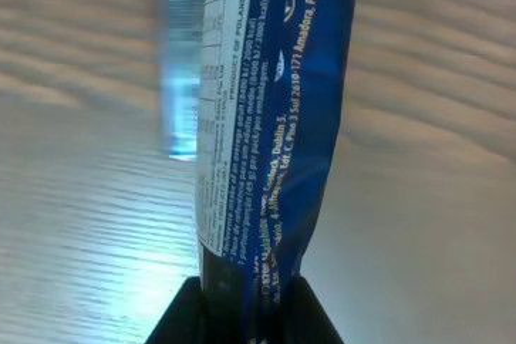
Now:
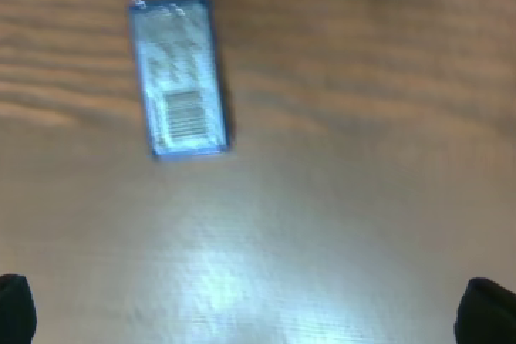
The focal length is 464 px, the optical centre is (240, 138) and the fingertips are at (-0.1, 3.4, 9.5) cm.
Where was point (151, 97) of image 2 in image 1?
[173, 89]
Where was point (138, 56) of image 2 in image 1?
[162, 42]
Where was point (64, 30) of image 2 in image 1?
[75, 1]
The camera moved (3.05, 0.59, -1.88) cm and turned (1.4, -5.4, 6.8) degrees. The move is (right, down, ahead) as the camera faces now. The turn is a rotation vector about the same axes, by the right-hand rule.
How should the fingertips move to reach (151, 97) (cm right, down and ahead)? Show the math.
Match in image 1: (173, 89)
Lens distortion: small
Without the rotation = (173, 89) rotated by (-1.4, 5.4, -6.8) degrees = (213, 106)
Shift in x = 213 - 151 = 62 px
Pixels from centre = 213 - 240 = -27 px
Depth = (focal length * move right - pixels from centre * move ahead) / shift = (464 * 3.05 - (-27) * (-1.88)) / 62 = (1415.2 - 50.76) / 62 = 1364.44 / 62 = 22.0 cm
Right of the camera = (x - centre x) * depth / focal length = (151 - 240) * 22.0 / 464 = -4.2 cm
Down from the camera = (y - centre y) * depth / focal length = (97 - 138) * 22.0 / 464 = -1.9 cm
Offset = (right, down, depth) - fingertips = (-4.2, -1.9, 22.0) - (-0.1, 3.4, 9.5) = (-4.1, -5.3, 12.5) cm
Would the fingertips close on that exact spot? no
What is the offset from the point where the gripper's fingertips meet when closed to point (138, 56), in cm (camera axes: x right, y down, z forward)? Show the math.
Match in image 1: (162, 42)
Lens distortion: small
Without the rotation = (162, 42) rotated by (-1.4, 5.4, -6.8) degrees = (197, 62)
Shift in x = 197 - 138 = 59 px
Pixels from centre = 197 - 240 = -43 px
Depth = (focal length * move right - pixels from centre * move ahead) / shift = (464 * 3.05 - (-43) * (-1.88)) / 59 = (1415.2 - 80.84) / 59 = 1334.36 / 59 = 22.6 cm
Right of the camera = (x - centre x) * depth / focal length = (138 - 240) * 22.6 / 464 = -5.0 cm
Down from the camera = (y - centre y) * depth / focal length = (56 - 138) * 22.6 / 464 = -4.0 cm
Offset = (right, down, depth) - fingertips = (-5.0, -4.0, 22.6) - (-0.1, 3.4, 9.5) = (-4.9, -7.4, 13.1) cm
Would the fingertips close on that exact spot? no
